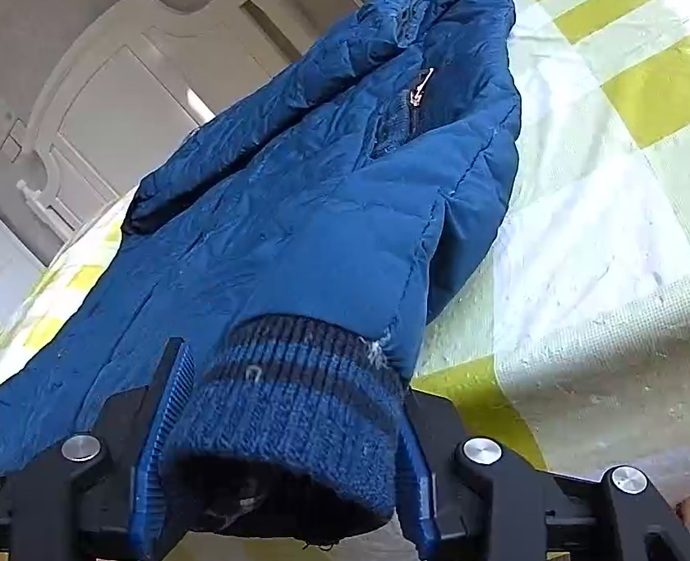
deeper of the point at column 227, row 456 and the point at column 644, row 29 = the point at column 644, row 29
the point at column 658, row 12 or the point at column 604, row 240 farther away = the point at column 658, row 12
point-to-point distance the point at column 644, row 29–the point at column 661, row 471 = 18.1cm
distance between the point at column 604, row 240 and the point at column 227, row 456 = 11.1cm
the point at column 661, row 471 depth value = 12.1cm
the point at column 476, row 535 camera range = 6.9cm
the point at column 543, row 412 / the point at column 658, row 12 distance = 19.1cm
